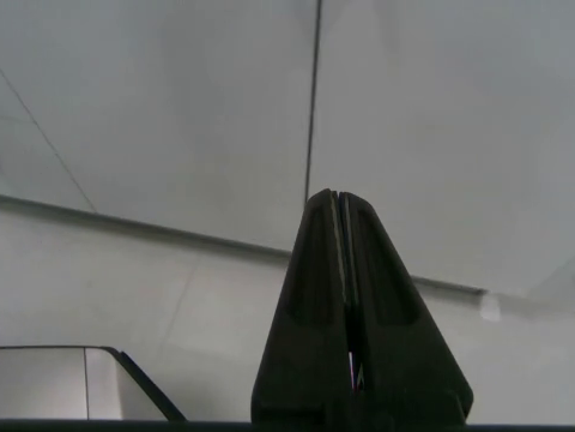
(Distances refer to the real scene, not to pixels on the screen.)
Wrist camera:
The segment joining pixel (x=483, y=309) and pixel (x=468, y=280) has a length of ten centimetres.
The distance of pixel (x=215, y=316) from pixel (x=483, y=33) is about sixty-three centimetres.
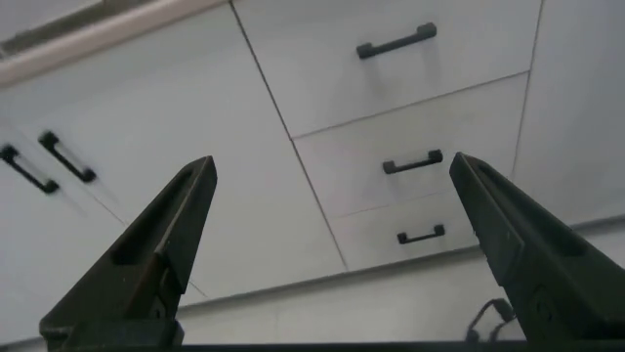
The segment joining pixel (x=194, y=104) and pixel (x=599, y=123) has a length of sixty-five centimetres.
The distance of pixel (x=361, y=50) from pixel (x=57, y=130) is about forty-five centimetres.
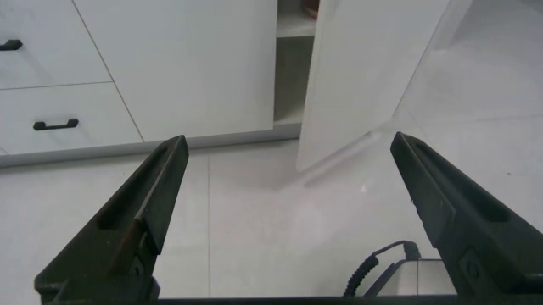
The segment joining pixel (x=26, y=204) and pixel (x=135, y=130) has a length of forty centimetres.
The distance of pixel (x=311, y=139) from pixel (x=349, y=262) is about thirty-three centimetres.
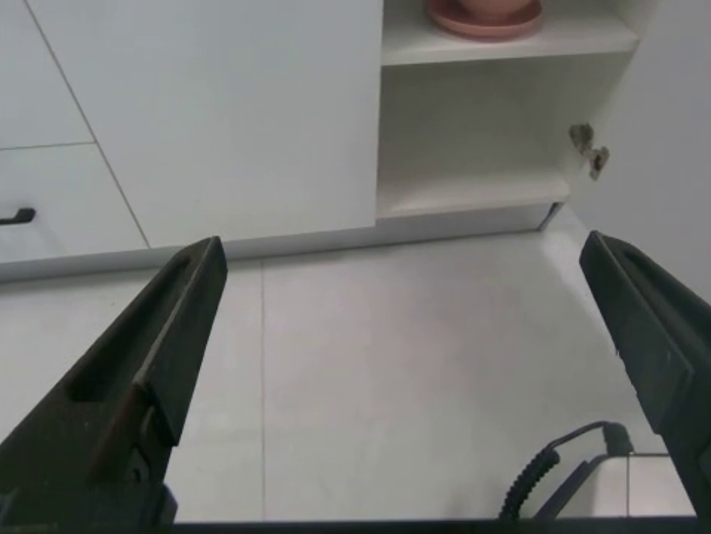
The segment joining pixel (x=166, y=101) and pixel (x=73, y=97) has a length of eleven centimetres.
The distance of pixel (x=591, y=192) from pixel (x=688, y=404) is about eighty-five centimetres.
